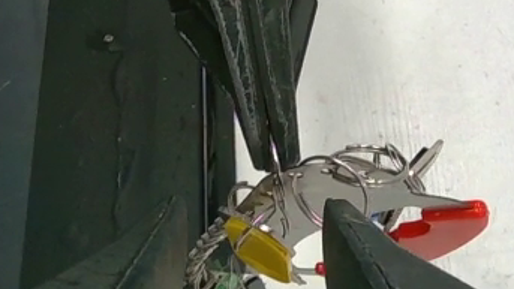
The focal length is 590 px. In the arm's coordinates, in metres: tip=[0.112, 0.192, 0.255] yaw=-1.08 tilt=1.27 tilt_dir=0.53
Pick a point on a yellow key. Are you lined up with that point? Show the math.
Yellow key: at (261, 250)
Spot straight below the gripper: (257, 223)
Offset right in the picture ≈ 0.001 m
Offset up in the picture ≈ -0.006 m
Picture right, in the arm's axes = (cos(yaw), sin(yaw)) = (cos(-1.08), sin(-1.08)) = (0.471, -0.882)
Picture up, in the arm's axes = (-sin(yaw), cos(yaw)) = (0.882, 0.471)
Move = offset right × picture right + offset up × picture up = 0.001 × (0.471, -0.882) + (-0.006) × (0.882, 0.471) = (-0.005, -0.004) m
Target = tip + move = (0.112, 0.192) + (-0.005, -0.004) = (0.107, 0.188) m
Length of the move = √((-0.005)² + (-0.004)²) = 0.006 m
Lined up (within 0.02 m)? 0.006 < 0.02, so yes
